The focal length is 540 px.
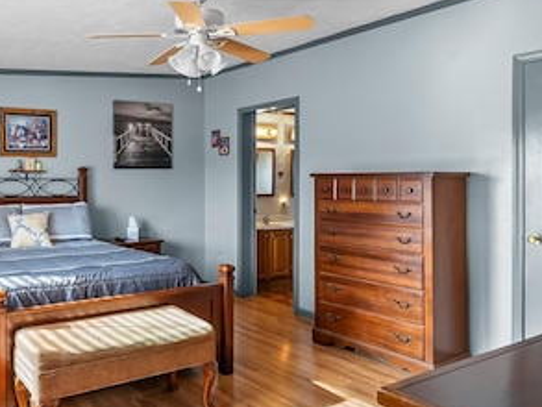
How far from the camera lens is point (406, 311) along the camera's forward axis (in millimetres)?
3936

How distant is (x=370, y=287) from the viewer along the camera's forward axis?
414 cm

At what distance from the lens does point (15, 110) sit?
16.5ft

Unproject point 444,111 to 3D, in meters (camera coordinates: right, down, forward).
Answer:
(1.15, -0.65, 4.14)

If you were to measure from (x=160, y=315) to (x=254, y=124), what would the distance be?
3.11 meters

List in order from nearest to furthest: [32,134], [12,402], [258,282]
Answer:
[12,402]
[32,134]
[258,282]

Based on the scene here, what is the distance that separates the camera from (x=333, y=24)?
4.41 metres

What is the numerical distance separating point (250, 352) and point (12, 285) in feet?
6.35

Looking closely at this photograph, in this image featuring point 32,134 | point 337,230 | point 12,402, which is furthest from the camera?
point 32,134

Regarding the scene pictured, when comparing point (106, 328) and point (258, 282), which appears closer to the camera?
point (106, 328)

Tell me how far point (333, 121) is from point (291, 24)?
6.33 ft

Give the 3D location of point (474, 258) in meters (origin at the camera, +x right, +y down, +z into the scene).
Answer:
(1.29, 0.35, 4.04)

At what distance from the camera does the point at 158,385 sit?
3.40 meters

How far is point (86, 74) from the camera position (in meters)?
5.42

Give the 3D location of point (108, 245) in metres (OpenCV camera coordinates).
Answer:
(-1.47, 0.38, 4.73)

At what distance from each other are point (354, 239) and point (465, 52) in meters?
1.47

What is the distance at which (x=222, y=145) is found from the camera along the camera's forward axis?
606 cm

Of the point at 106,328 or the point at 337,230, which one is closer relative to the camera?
the point at 106,328

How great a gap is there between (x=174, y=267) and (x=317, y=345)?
1435 mm

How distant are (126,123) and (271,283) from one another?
8.42ft

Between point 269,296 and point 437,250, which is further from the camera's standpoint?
point 269,296

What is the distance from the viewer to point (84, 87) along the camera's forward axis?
5443 mm

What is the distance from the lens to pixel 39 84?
5.19 meters
